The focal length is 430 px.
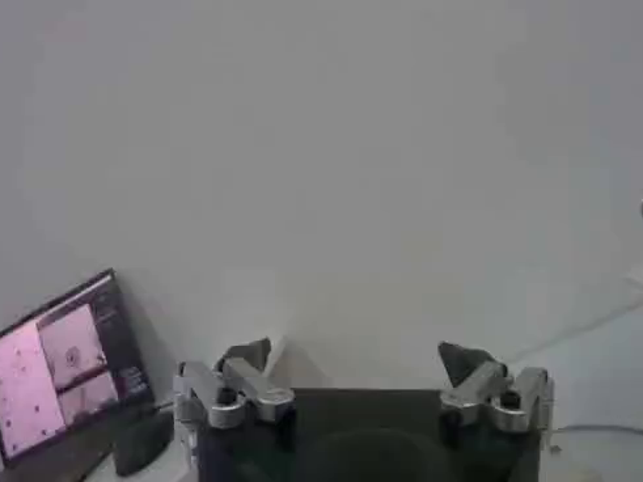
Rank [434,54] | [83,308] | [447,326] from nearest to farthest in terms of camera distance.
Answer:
[434,54]
[447,326]
[83,308]

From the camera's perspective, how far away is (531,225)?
0.649m

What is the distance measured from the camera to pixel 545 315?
2.213ft

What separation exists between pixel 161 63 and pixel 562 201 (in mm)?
674

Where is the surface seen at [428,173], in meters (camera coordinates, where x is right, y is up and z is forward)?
(0.167, 0.105, 0.665)

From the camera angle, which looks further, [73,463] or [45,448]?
[45,448]

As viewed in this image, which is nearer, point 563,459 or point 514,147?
point 563,459

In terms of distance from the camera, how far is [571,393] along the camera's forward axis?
1.827ft

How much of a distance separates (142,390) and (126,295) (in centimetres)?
18.2

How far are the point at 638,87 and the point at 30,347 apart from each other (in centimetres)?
113.6

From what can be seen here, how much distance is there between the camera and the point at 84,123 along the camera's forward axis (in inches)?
30.60

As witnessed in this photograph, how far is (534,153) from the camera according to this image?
24.63 inches

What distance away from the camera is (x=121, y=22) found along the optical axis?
28.44 inches

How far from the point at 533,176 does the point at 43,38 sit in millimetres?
847

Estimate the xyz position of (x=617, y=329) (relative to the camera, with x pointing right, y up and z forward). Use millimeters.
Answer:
(438, -131, 620)

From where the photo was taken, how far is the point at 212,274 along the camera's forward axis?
78.8 cm

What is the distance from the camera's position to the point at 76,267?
85.0 centimetres

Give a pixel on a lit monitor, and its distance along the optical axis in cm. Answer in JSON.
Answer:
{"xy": [56, 381], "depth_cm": 84.2}
